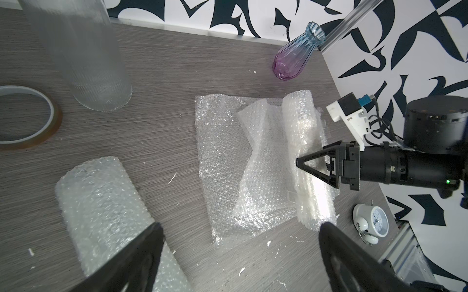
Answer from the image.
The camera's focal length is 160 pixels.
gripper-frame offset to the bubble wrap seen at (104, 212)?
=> 0.163 m left, 0.075 m down, 0.078 m forward
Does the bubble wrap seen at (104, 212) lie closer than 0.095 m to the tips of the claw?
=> No
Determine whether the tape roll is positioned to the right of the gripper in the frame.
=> No
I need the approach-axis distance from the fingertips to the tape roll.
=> 0.166 m
